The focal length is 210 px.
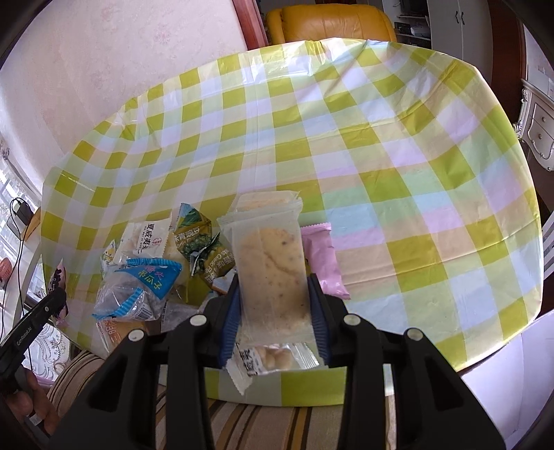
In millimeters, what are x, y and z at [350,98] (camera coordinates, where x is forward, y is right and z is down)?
(347, 146, -256)

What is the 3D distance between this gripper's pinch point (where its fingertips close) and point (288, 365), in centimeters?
7.4

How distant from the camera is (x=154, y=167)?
42.0 centimetres

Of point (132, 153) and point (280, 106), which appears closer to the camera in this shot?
point (280, 106)

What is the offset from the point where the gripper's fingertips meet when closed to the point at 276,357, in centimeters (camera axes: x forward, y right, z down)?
(1.3, -0.1, 6.3)

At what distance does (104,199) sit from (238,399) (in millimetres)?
496

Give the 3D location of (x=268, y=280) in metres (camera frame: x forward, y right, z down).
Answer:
(0.109, -0.004, 0.027)

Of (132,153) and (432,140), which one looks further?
(132,153)

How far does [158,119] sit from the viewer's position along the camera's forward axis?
1.495 feet

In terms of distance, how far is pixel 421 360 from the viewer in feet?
0.16

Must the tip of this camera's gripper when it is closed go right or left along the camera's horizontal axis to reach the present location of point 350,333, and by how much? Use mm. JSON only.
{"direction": "right", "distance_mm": 27}

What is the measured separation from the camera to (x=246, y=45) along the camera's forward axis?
20.01 inches

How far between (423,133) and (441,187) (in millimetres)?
103

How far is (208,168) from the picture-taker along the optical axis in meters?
0.36

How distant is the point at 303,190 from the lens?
0.27 m

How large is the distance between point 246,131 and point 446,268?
1.329 feet

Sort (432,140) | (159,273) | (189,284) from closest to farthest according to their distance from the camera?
(159,273) < (189,284) < (432,140)

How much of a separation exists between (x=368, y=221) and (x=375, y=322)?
0.360 ft

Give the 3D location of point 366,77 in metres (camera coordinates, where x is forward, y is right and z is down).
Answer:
(0.338, 0.190, -0.319)

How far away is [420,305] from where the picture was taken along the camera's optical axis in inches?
5.94

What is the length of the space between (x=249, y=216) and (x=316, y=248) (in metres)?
0.09

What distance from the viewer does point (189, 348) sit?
6.1cm

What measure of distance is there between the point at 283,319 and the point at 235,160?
30.7 centimetres

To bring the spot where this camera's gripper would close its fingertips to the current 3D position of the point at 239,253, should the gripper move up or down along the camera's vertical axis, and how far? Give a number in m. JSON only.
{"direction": "up", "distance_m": 0.023}

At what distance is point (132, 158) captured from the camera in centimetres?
44.2

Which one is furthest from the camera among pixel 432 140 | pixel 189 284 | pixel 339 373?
pixel 432 140
